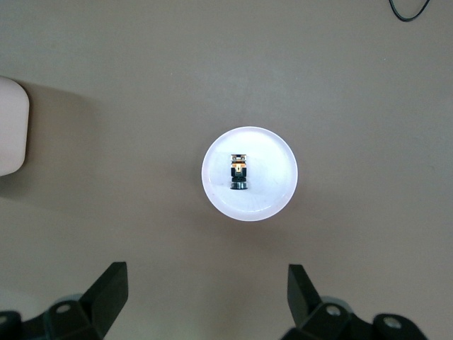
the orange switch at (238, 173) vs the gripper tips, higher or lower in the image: higher
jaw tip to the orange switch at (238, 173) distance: 0.353 meters
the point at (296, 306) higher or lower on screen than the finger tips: lower
